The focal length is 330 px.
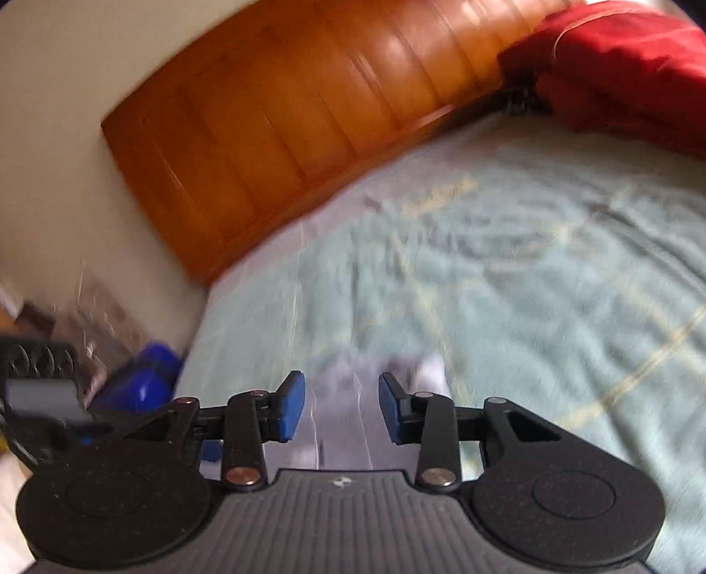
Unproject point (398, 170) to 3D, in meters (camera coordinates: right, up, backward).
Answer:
(0.093, 0.239, -0.649)

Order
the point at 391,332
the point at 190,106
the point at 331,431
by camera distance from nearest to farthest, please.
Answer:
1. the point at 331,431
2. the point at 391,332
3. the point at 190,106

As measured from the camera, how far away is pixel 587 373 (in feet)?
0.522

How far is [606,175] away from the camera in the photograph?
0.951 ft

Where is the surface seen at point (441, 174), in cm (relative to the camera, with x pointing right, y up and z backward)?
(15.0, 19.0, -52.2)

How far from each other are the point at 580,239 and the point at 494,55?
2.257 ft

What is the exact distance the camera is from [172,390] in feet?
2.067

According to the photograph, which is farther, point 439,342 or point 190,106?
point 190,106

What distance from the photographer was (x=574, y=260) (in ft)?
0.764

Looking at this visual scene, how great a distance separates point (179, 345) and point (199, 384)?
70.0 centimetres

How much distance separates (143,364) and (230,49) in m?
0.746

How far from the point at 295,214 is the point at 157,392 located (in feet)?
1.632

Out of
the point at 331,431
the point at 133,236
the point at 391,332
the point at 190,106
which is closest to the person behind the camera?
the point at 331,431

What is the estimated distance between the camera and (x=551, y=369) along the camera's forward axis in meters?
0.176

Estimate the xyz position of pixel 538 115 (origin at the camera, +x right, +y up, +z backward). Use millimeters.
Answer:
(394, 369, -553)

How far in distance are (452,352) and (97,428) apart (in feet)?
0.875

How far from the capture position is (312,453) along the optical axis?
21.4 cm

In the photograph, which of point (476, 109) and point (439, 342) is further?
point (476, 109)

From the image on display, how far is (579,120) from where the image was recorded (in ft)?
1.307

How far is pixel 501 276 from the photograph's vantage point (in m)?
0.266

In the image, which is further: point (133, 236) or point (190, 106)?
point (133, 236)

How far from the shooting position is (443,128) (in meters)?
0.700

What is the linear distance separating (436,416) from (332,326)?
253mm
